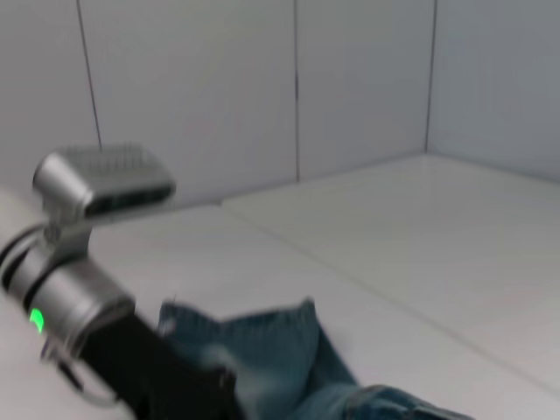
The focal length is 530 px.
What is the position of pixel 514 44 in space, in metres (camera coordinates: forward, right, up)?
(1.082, 0.464, 0.339)

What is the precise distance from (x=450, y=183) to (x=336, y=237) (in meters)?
0.381

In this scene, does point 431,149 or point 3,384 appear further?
point 431,149

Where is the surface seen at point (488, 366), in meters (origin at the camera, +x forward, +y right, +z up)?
(0.533, 0.202, -0.154)

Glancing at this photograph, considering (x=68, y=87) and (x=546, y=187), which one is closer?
(x=68, y=87)

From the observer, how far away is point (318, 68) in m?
1.077

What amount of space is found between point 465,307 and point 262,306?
0.243 metres

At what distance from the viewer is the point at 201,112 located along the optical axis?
96.3cm

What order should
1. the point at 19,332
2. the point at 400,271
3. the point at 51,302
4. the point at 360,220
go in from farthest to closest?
the point at 360,220 → the point at 400,271 → the point at 19,332 → the point at 51,302

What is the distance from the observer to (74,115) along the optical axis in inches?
33.34

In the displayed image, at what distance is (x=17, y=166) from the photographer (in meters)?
0.824

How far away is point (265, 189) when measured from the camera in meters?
1.090

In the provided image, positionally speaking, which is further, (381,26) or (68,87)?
(381,26)

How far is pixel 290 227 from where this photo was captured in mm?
891

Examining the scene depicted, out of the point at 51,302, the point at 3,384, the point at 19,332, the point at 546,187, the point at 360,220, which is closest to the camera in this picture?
the point at 51,302

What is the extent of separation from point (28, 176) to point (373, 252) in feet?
1.796

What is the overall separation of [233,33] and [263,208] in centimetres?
31.9

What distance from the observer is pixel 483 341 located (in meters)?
0.572

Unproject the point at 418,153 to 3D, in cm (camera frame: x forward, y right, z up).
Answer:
(131.8, 33.0, 14.5)

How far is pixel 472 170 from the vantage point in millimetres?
1194

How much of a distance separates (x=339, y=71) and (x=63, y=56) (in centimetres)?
53.8

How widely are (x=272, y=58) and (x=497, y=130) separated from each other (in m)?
0.516

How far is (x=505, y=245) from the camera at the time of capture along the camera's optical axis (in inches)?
31.80
